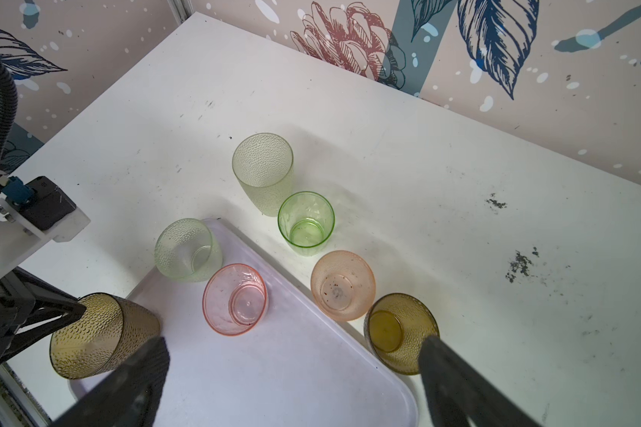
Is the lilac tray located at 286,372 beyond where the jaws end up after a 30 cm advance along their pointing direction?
No.

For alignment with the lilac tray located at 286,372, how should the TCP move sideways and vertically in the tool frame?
0.8 cm left and 24.1 cm down.

